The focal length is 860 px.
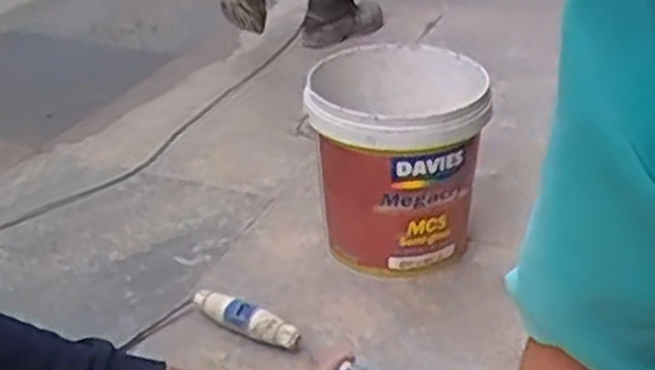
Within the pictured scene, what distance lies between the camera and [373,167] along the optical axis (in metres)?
1.32

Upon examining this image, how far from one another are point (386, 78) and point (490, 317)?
43.5cm

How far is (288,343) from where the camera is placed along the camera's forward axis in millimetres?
1290

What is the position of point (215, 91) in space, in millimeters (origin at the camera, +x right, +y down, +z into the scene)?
(-280, -233, 2139)

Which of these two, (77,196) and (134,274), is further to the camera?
(77,196)

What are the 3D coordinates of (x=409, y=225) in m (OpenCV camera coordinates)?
(0.130, 0.064, 1.376)

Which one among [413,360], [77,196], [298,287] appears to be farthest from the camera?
[77,196]

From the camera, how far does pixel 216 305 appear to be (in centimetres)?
132.6

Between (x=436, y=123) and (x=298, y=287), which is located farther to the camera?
(x=298, y=287)

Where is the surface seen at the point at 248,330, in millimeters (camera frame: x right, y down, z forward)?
(-119, 219, 1293)

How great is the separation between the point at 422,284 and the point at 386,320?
0.10 metres

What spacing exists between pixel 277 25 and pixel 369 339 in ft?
4.45

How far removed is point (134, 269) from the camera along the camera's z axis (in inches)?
58.30

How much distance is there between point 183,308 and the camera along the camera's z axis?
4.497ft

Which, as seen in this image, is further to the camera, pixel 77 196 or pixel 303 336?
pixel 77 196

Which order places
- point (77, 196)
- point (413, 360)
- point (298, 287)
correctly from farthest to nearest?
point (77, 196) > point (298, 287) > point (413, 360)

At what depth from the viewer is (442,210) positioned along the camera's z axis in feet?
4.53

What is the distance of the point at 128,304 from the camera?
1.43 m

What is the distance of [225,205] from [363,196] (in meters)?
0.40

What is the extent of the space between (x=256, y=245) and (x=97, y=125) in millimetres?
609

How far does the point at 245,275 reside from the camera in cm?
146.3

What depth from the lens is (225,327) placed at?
131.4cm

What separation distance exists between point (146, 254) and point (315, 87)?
17.12 inches
